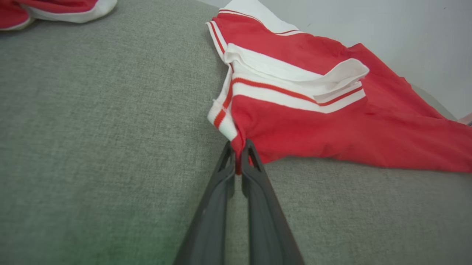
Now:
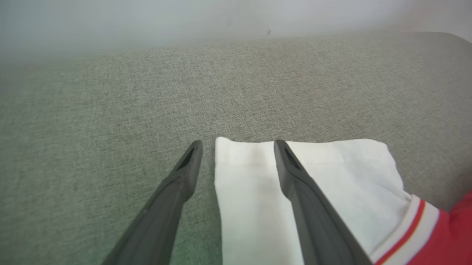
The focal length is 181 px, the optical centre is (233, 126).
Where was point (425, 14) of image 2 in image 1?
[400, 69]
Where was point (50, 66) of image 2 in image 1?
out of view
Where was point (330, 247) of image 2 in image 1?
on the gripper
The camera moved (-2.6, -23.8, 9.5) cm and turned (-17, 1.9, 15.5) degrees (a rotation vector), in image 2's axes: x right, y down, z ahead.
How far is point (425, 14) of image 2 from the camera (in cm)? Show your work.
In image 1: (400, 69)
Lens distortion: too large to triangulate
Estimated depth: about 44.8 cm
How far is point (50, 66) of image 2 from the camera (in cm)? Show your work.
In image 1: out of view, so can't triangulate
Estimated depth: about 13.6 cm
